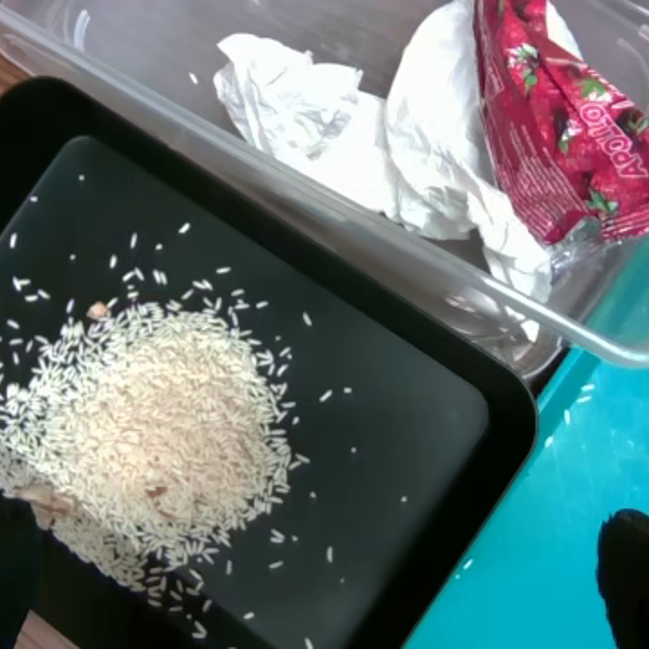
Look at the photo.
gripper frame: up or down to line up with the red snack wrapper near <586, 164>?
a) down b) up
b
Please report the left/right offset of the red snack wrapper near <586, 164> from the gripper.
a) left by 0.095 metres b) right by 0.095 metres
b
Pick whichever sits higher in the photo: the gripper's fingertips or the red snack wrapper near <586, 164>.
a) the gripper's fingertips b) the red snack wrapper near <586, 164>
b
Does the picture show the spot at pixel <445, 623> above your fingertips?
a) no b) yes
a
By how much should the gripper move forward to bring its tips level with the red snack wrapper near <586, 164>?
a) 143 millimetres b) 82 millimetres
a
